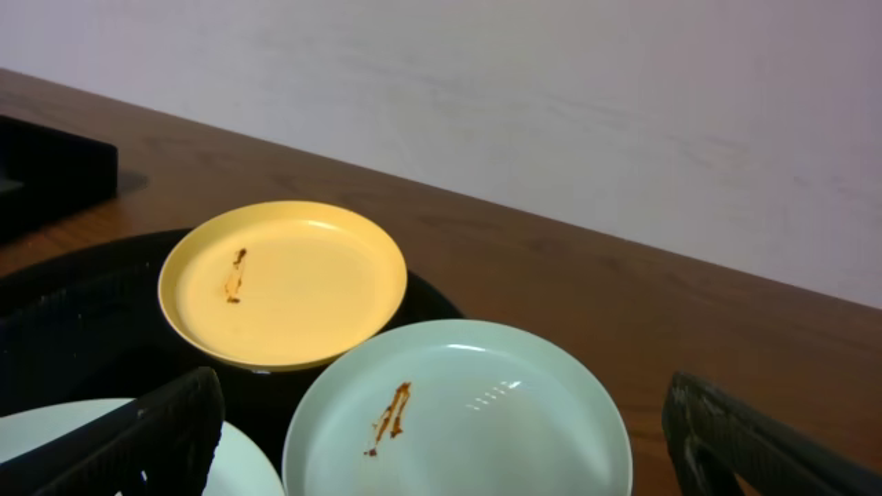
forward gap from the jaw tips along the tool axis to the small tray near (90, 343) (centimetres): 16.7
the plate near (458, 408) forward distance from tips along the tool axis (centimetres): 14.5
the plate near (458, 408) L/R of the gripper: right
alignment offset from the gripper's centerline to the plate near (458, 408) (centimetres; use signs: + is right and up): [1.3, -14.1]
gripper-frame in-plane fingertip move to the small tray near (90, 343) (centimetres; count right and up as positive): [-23.1, -11.0]
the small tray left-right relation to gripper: left
